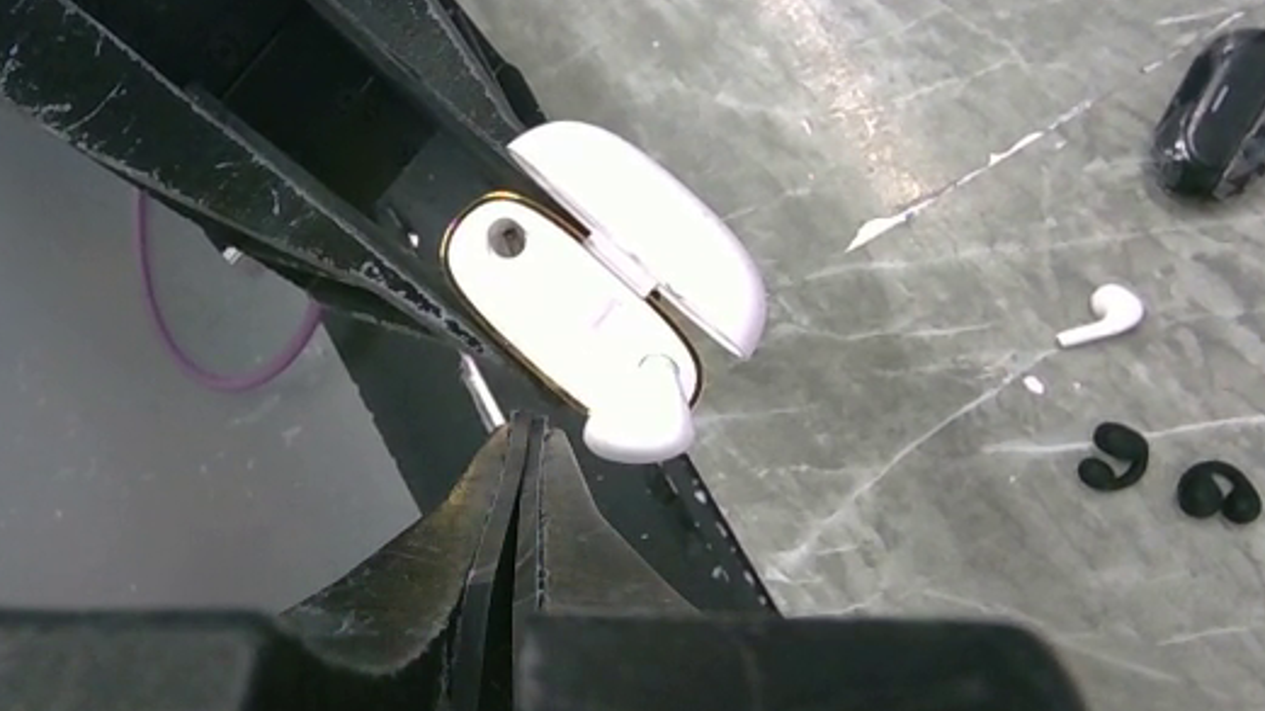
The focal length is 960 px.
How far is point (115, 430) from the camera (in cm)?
48.7
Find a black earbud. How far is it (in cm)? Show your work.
Pixel: (1200, 491)
Edge pixels: (1178, 492), (1256, 492)
Apparent size = 1256 - 1178 = 78 px
Actual size ≈ 2.7 cm
Depth = focal length × actual size / apparent size = 960 × 2.7 / 78 = 33.2 cm
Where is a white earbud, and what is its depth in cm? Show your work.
Pixel: (1118, 309)
Edge pixels: (1077, 346), (1132, 291)
Apparent size = √((1132 - 1077)² + (346 - 291)²) = 78 px
Actual size ≈ 2.9 cm
Depth = focal length × actual size / apparent size = 960 × 2.9 / 78 = 35.7 cm
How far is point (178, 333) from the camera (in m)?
0.481
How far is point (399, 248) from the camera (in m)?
0.179
